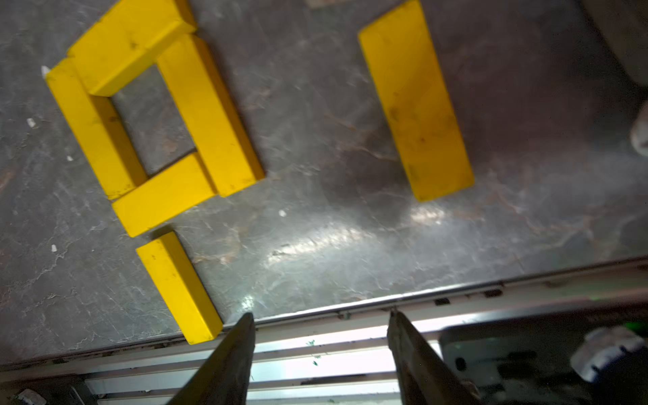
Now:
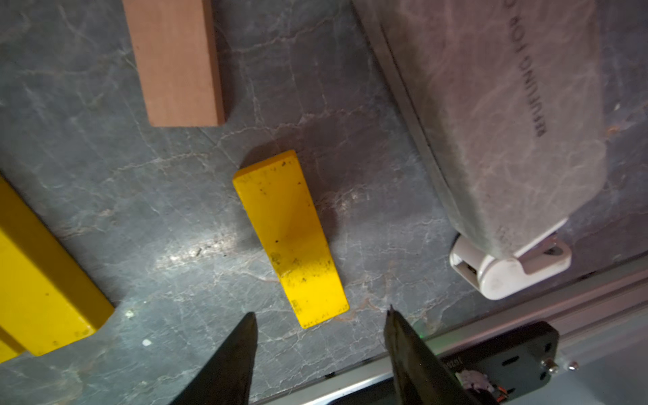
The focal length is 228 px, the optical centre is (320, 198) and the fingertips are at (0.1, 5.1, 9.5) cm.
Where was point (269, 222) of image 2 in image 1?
[390, 73]
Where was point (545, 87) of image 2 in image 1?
out of view
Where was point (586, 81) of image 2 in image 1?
out of view
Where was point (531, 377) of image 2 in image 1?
out of view
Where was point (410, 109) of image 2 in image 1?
out of view
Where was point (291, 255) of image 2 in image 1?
[411, 110]
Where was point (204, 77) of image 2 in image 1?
out of view
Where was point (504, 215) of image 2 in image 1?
out of view
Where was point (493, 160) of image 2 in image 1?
out of view
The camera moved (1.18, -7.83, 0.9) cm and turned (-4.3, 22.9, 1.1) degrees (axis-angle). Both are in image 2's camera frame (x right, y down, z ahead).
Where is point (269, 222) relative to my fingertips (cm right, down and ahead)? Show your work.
In image 1: (390, 73)
Lens distortion: small
Without the rotation = (390, 73) rotated by (4.3, -22.9, -1.1) degrees = (295, 55)
Disparity in y = 55 - 222 = -167 px
Pixels from centre = 55 - 198 = -143 px
Depth = (focal length × move down - pixels from centre × move ahead) / disparity = (228 × (-7.83) - (-143) × 0.9) / (-167) = (-1785.24 - (-128.7)) / (-167) = -1656.54 / (-167) = 9.9 cm
Right of the camera = (x - centre x) × depth / focal length = (269 - 320) × 9.9 / 228 = -2.2 cm
Down from the camera = (y - centre y) × depth / focal length = (222 - 198) × 9.9 / 228 = 1.0 cm
Offset = (right, down, depth) - fingertips = (-2.2, 1.0, 9.9) - (0.1, 5.1, 9.5) = (-2.3, -4.1, 0.4) cm
Between the fingers? no
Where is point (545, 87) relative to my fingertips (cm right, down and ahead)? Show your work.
In image 1: out of view, so can't triangulate
Estimated depth ≈ 8.6 cm
Right of the camera ≈ 8.6 cm
Down from the camera ≈ -3.9 cm
Offset = (right, down, depth) - fingertips = (8.6, -3.9, 8.6) - (0.1, 5.1, 9.5) = (8.5, -9.0, -0.9) cm
Between the fingers? no
